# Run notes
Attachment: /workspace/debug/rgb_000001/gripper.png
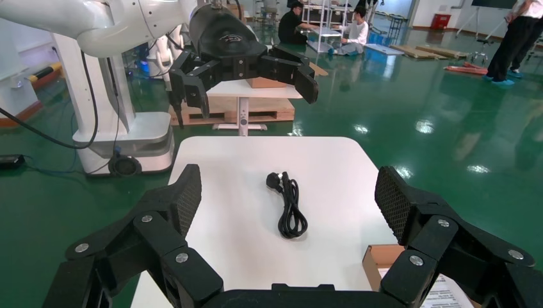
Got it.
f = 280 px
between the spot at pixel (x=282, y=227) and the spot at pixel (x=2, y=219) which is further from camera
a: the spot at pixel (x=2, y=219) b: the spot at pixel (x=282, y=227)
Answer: a: the spot at pixel (x=2, y=219)
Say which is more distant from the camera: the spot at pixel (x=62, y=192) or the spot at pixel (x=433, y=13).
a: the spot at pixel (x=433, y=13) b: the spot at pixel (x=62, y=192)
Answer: a: the spot at pixel (x=433, y=13)
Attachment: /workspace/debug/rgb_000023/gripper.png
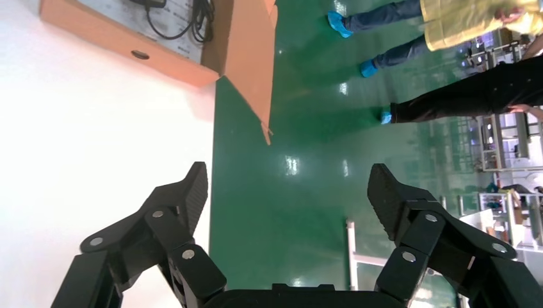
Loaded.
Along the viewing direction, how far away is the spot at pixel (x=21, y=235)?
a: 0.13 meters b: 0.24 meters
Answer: b: 0.24 meters
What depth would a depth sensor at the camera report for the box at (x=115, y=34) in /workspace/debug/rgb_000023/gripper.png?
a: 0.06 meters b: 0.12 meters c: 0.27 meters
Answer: c: 0.27 meters
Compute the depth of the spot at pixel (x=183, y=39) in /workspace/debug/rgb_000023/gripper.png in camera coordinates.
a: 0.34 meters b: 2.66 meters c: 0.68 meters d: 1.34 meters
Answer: a: 0.34 meters
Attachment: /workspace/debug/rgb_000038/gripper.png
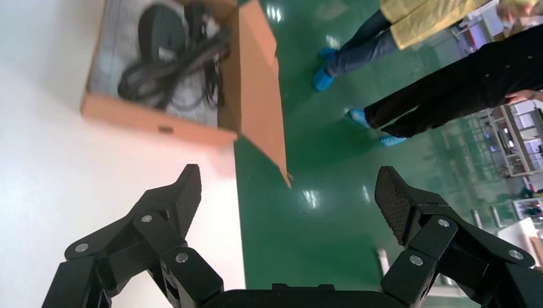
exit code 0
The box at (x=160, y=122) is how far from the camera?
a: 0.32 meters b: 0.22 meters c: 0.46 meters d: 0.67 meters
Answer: a: 0.32 meters
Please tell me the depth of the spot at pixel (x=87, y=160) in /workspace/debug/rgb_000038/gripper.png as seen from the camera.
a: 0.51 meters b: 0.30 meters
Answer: b: 0.30 meters
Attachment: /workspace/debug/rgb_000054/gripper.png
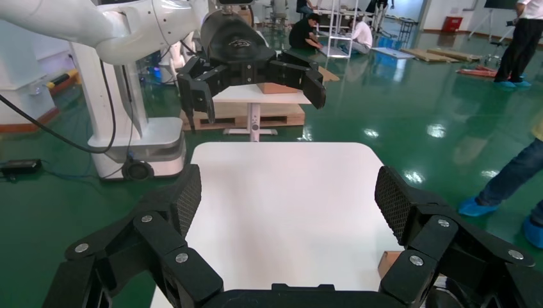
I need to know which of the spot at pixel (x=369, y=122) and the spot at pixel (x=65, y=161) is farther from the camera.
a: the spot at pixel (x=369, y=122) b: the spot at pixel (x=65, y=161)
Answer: a: the spot at pixel (x=369, y=122)
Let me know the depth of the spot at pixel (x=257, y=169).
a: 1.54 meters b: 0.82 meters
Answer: b: 0.82 meters
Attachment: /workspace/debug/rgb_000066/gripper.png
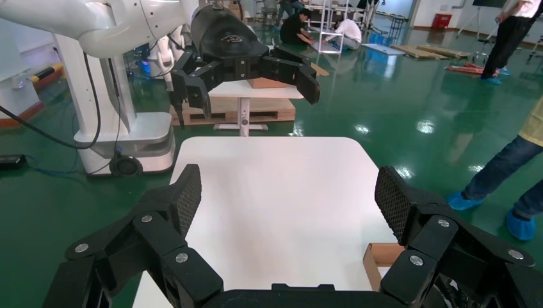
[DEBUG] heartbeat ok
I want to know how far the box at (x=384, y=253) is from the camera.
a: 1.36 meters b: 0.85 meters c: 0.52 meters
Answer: c: 0.52 meters
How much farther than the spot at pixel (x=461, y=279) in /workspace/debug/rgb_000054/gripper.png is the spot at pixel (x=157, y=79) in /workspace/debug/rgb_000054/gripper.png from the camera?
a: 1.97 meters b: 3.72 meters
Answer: b: 3.72 meters
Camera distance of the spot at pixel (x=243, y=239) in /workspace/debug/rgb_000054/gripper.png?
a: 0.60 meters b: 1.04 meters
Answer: a: 0.60 meters
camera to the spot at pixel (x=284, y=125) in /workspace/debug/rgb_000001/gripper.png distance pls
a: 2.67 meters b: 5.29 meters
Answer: a: 2.67 meters
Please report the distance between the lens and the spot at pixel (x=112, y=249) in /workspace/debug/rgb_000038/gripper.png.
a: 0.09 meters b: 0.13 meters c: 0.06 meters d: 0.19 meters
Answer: a: 0.09 meters
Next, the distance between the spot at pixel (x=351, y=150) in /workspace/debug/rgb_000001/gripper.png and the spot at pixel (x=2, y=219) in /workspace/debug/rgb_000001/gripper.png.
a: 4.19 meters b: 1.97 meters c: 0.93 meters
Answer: b: 1.97 meters
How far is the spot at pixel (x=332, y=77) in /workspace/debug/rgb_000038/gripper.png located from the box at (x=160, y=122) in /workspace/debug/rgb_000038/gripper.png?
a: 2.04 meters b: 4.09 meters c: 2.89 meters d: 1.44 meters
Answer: d: 1.44 meters
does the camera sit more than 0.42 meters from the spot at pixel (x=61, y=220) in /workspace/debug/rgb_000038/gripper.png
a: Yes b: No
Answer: b: No
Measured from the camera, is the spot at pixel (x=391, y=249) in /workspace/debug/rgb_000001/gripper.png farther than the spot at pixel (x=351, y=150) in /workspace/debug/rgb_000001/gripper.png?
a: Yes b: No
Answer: b: No
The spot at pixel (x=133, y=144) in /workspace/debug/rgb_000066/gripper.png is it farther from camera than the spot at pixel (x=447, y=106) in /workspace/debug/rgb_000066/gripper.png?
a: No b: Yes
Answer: a: No
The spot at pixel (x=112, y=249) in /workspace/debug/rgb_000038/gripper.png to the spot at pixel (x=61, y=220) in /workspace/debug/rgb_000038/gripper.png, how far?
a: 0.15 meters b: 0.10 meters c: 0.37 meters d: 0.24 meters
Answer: d: 0.24 meters
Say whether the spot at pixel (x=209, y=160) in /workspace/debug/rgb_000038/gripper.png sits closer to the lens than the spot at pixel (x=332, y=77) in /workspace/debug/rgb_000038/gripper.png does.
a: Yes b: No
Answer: a: Yes
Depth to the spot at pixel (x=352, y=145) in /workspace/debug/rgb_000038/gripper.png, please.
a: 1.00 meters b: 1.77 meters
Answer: b: 1.77 meters
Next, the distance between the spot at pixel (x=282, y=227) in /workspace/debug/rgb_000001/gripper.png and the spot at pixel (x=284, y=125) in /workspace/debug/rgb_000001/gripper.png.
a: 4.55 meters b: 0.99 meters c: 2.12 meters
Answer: c: 2.12 meters
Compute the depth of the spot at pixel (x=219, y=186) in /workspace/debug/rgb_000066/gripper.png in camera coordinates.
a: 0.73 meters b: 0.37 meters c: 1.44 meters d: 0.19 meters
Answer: a: 0.73 meters
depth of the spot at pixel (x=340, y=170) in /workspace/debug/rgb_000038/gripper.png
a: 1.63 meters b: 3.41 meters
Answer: a: 1.63 meters
